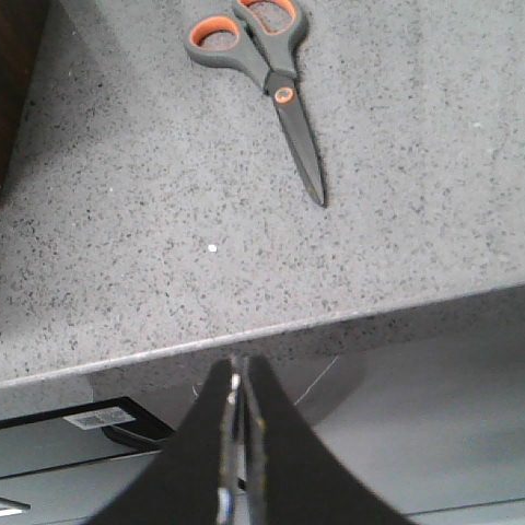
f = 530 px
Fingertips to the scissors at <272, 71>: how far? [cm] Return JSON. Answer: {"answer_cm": 25.2}
